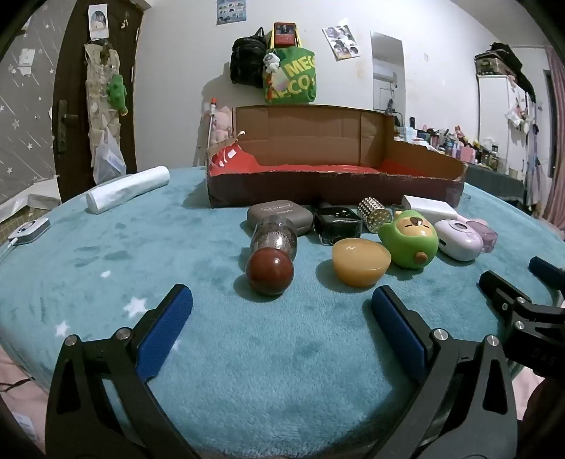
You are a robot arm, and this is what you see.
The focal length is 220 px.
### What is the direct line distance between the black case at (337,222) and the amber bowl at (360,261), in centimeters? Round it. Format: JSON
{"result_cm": 5}

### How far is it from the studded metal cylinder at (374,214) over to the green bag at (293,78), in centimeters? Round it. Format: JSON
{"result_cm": 123}

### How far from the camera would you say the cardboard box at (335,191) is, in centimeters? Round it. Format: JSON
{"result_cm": 23}

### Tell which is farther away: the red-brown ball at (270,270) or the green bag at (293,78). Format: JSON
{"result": "green bag"}

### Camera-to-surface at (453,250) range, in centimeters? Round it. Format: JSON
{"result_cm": 13}

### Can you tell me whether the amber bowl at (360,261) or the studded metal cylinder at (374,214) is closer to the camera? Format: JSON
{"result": "amber bowl"}

